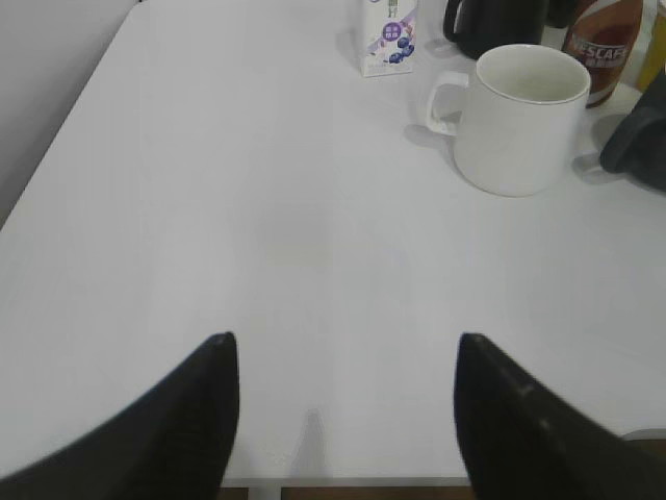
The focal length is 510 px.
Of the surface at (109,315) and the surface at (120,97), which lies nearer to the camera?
The surface at (109,315).
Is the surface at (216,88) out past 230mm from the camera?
Yes.
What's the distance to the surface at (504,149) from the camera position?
380mm.
